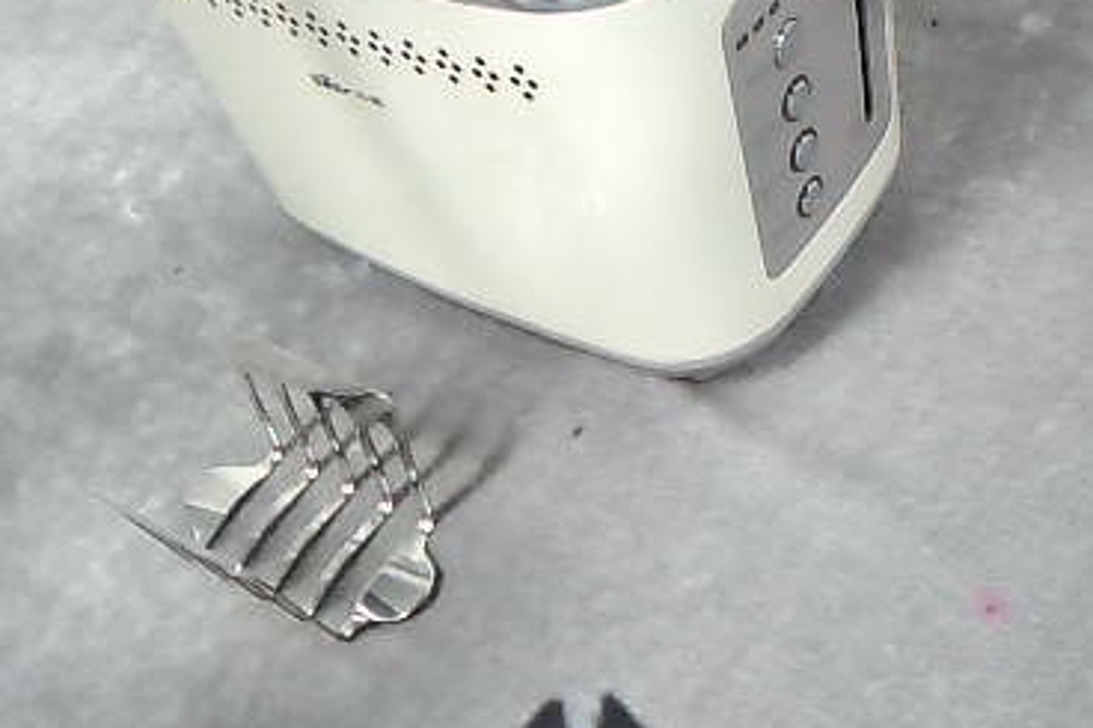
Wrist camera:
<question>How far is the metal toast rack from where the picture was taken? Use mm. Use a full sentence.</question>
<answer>In camera coordinates, the metal toast rack has a depth of 489 millimetres.</answer>
